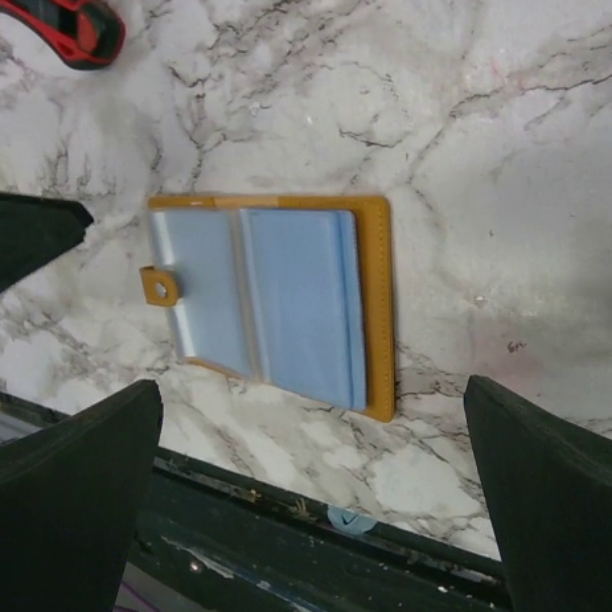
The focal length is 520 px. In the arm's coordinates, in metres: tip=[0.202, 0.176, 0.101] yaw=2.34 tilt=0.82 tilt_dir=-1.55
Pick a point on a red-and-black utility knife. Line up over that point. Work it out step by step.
Red-and-black utility knife: at (81, 29)
Where the gripper would land: (447, 310)
Error right in the picture ≈ -0.206 m
Error up in the picture ≈ 0.122 m
Picture right, in the arm's axes = (cos(yaw), sin(yaw)) = (cos(2.34), sin(2.34)) = (-0.696, 0.718)
Picture up, in the arm's axes = (-sin(yaw), cos(yaw)) = (-0.718, -0.696)
Move = error right × picture right + error up × picture up = -0.206 × (-0.696, 0.718) + 0.122 × (-0.718, -0.696) = (0.056, -0.233) m
Target = tip + move = (0.202, 0.176) + (0.056, -0.233) = (0.258, -0.057) m
Distance to move = √(0.056² + (-0.233)²) = 0.240 m
Lined up before the move (within 0.02 m)? 0.240 ≥ 0.02, so no
